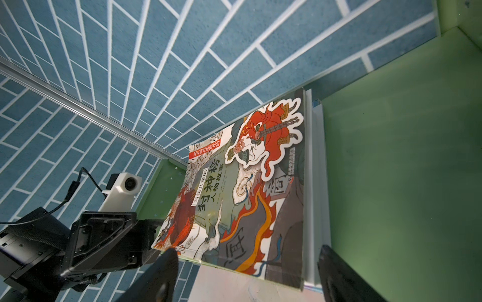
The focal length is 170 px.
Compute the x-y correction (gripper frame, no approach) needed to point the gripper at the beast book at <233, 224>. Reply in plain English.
In the gripper's own frame, pointing the fingers straight at the beast book at <233, 224> calls for a shift of 11 millimeters left and 45 millimeters down.
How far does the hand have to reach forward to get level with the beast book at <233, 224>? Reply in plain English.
The forward distance from the fingertips along the approach axis to the beast book at <233, 224> is 60 millimeters.
